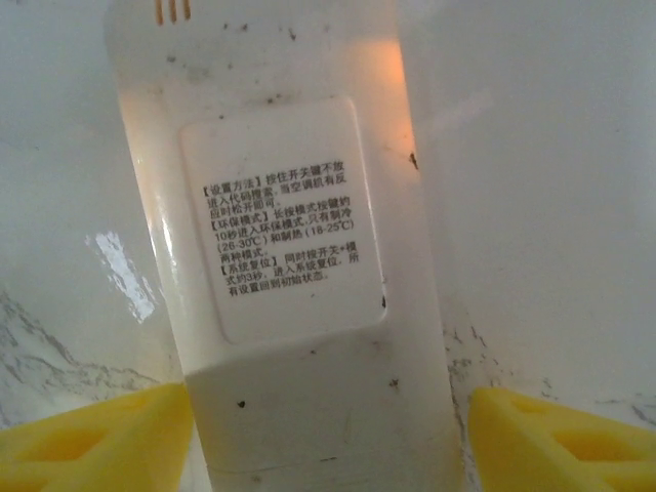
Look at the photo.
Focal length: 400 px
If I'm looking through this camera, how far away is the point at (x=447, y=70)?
It's 8.7 centimeters away.
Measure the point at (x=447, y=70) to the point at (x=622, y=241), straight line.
I'd say 5.6 centimeters.
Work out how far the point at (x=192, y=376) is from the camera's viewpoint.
Somewhere near 7.9 centimeters.
